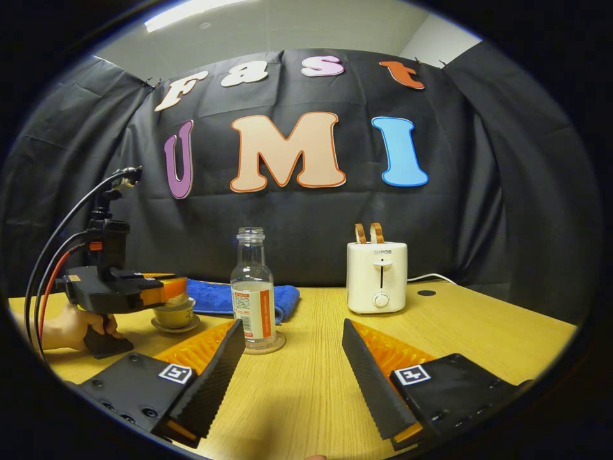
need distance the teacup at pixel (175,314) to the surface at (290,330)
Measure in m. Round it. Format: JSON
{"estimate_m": 0.22}
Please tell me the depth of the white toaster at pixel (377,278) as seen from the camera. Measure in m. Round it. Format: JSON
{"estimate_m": 0.39}
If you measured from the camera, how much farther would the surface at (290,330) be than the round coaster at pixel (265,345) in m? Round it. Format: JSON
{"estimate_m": 0.08}
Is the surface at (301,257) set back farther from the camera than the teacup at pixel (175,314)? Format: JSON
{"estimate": true}
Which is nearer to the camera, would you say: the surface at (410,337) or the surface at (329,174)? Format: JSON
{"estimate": "surface at (410,337)"}
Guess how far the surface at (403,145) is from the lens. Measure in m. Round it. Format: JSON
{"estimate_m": 0.60}
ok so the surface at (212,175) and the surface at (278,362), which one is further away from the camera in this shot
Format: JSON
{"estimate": "surface at (212,175)"}
